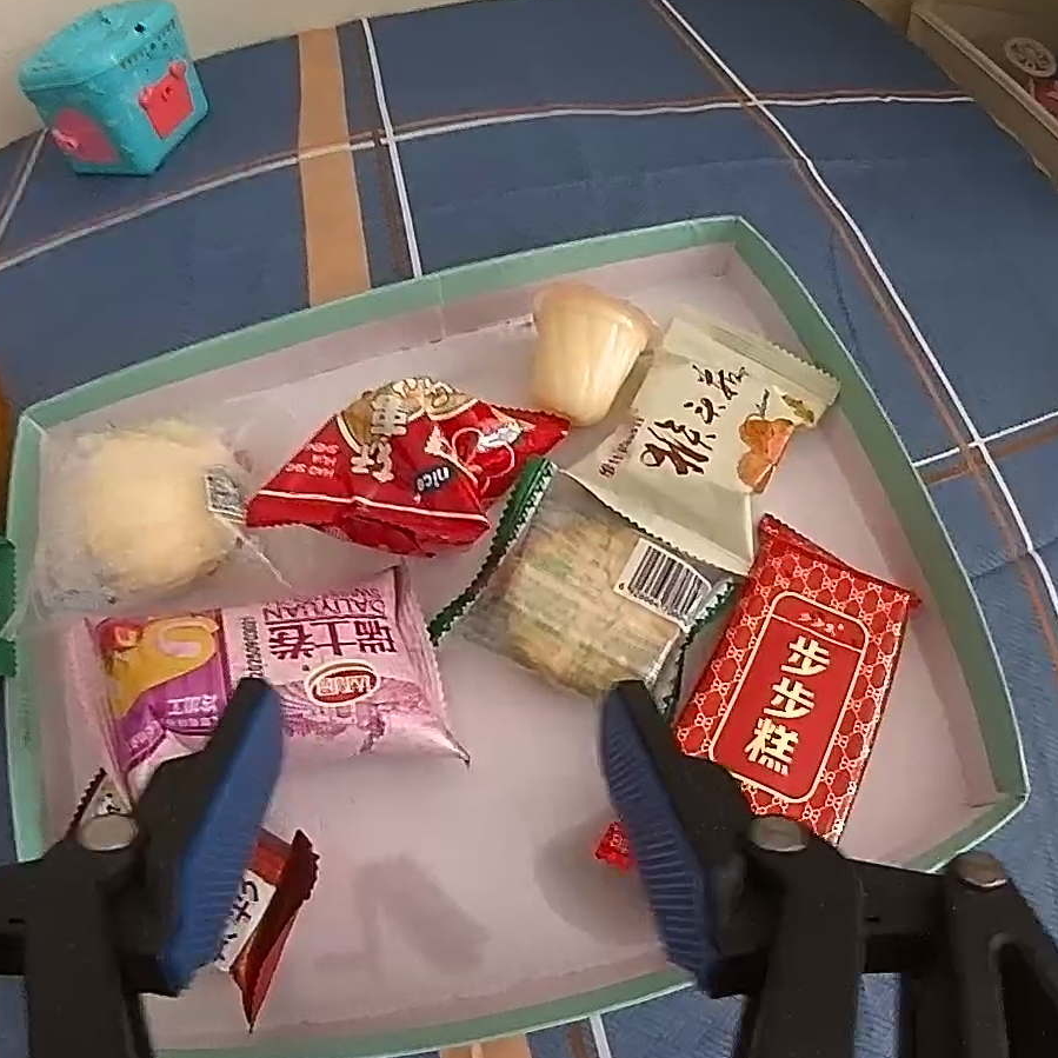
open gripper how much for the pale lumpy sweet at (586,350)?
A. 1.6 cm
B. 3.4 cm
B. 3.4 cm
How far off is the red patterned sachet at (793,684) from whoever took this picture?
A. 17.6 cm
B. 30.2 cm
A. 17.6 cm
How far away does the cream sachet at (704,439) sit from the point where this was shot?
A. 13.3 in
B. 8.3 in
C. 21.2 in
B. 8.3 in
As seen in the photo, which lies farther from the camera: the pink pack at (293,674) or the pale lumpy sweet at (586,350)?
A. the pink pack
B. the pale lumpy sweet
B. the pale lumpy sweet
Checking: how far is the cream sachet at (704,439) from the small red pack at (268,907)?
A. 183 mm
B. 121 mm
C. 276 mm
A. 183 mm
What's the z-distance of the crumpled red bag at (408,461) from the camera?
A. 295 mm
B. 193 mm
B. 193 mm
